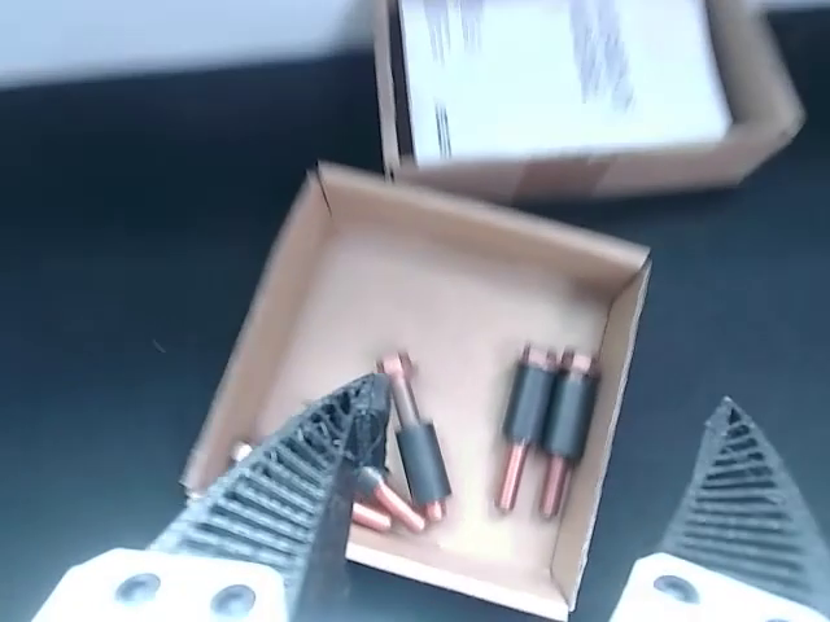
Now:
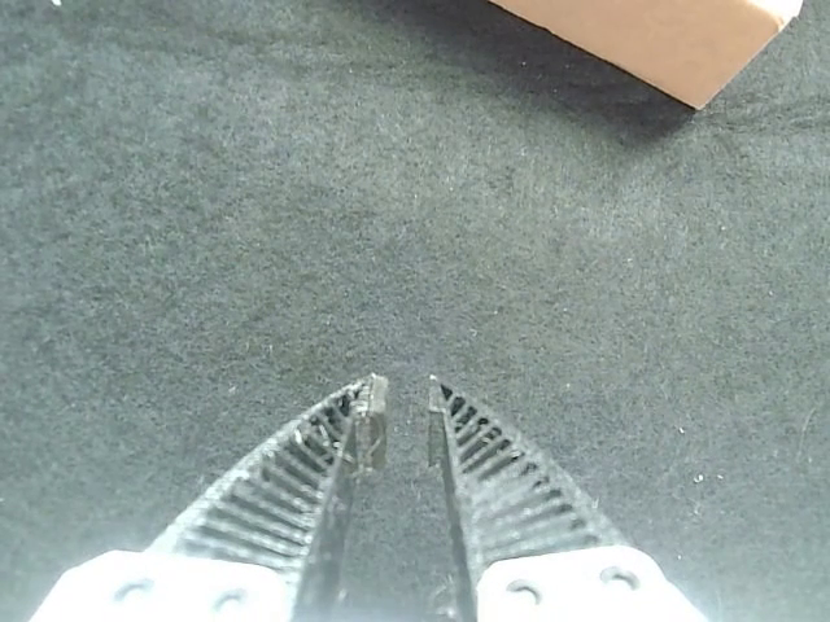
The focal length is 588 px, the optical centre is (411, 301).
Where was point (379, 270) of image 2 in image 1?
out of view
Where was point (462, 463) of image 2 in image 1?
on the gripper
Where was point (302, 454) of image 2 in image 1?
on the gripper
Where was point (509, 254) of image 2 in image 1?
out of view
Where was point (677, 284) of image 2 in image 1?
out of view
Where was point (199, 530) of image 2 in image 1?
on the gripper
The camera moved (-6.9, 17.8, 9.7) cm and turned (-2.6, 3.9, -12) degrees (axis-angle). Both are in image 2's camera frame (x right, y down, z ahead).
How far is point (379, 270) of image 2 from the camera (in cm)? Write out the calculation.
Match in image 1: out of view, so can't triangulate
Depth ≈ 18.3 cm
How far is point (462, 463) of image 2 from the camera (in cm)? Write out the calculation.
Match in image 1: it moves with the camera, so can't triangulate
Depth ≈ 10.3 cm
